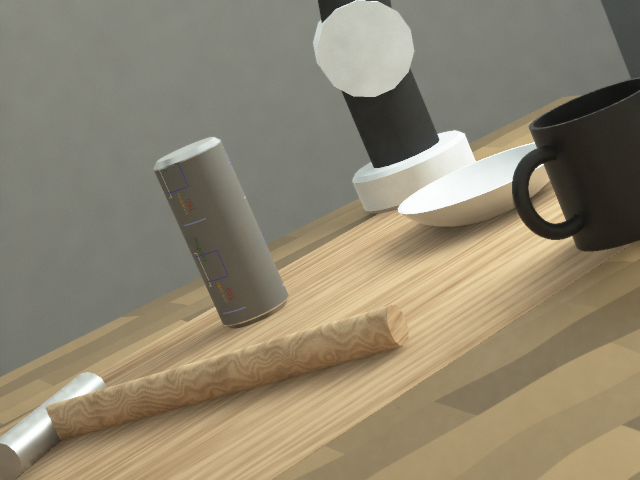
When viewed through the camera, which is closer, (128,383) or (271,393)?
(271,393)

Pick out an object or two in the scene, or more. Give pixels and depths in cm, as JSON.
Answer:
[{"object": "hammer", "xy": [194, 383], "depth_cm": 95.9}, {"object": "bowl", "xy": [471, 186], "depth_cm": 121.8}]

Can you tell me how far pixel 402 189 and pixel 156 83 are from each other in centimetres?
327.4

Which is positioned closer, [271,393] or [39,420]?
[271,393]

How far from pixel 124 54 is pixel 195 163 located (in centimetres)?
346.5

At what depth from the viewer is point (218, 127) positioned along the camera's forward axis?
4531mm

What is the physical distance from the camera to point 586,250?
3.086 feet

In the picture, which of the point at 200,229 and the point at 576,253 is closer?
the point at 576,253

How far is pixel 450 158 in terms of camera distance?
1316 mm

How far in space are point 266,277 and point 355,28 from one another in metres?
0.27

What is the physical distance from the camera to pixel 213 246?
1115 millimetres

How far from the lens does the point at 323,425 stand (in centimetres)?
82.5

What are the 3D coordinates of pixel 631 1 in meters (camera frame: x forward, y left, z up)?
(2.688, -0.538, 0.412)

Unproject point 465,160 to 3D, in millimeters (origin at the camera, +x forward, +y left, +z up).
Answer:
(1328, -124, 68)

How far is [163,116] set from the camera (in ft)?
14.87

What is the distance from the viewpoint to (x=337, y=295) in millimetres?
1105

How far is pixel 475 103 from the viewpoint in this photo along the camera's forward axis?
446.9 centimetres

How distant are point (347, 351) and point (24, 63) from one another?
3766 mm
